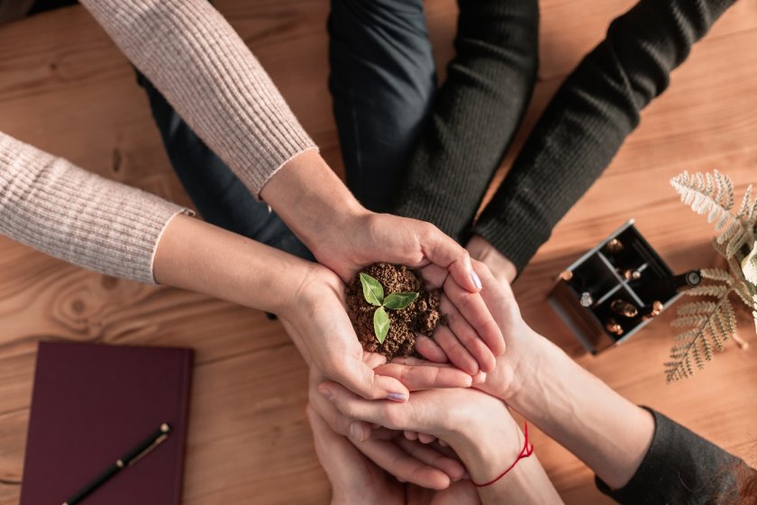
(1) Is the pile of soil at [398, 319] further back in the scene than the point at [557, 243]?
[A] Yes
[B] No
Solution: B
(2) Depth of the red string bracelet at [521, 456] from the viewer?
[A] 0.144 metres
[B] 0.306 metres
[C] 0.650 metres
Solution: C
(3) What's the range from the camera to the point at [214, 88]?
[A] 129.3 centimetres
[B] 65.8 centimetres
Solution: B
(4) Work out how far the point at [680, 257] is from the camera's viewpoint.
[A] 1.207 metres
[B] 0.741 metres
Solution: B
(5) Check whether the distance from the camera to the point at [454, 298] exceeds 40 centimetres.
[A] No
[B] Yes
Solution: B
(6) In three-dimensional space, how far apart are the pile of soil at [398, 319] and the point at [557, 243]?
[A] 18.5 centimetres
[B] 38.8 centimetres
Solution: A
